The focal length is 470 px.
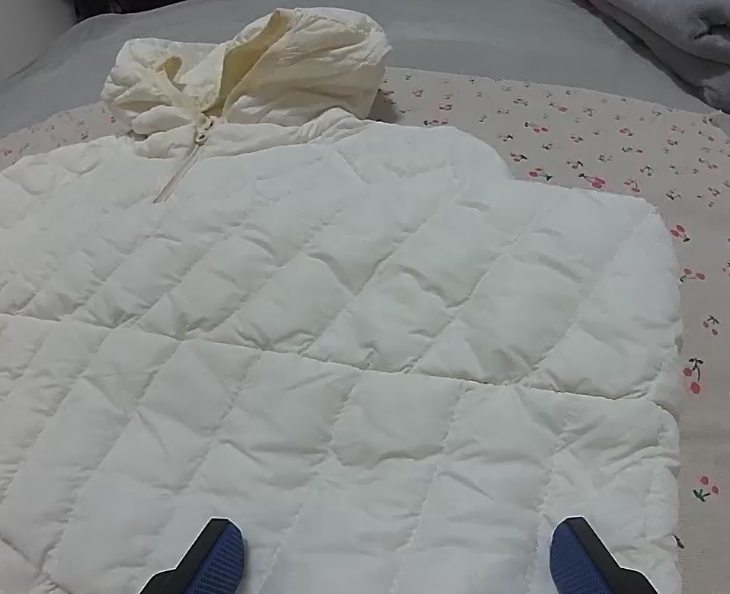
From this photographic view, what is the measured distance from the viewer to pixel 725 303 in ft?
0.68

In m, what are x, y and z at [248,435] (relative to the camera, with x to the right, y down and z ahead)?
(-0.036, 0.041, 0.135)

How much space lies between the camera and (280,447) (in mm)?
131

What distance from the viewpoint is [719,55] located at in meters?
0.42

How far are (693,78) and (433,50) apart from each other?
345 mm

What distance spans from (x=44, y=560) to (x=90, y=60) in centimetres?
90.2

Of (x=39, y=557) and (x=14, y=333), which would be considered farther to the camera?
(x=14, y=333)

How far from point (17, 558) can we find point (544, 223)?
238mm

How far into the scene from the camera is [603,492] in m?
0.11

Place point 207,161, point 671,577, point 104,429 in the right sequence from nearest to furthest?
point 671,577 → point 104,429 → point 207,161

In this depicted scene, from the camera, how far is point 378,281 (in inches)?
6.51

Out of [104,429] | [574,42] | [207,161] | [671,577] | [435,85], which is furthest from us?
[574,42]

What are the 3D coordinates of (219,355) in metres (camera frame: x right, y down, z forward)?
(-0.050, 0.018, 0.154)

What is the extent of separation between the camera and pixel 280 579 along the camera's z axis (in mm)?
104

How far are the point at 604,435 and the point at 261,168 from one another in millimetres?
228

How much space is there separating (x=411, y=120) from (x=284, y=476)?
0.30 m

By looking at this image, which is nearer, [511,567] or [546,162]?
[511,567]

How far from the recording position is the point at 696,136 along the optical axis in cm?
35.2

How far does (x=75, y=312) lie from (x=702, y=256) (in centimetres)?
33.3

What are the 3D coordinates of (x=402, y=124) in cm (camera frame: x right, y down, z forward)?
(2.7, -13.5, 34.8)

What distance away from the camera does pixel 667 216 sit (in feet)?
0.85

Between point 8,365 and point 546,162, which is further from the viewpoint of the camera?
point 546,162

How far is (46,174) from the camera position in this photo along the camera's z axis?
314 mm
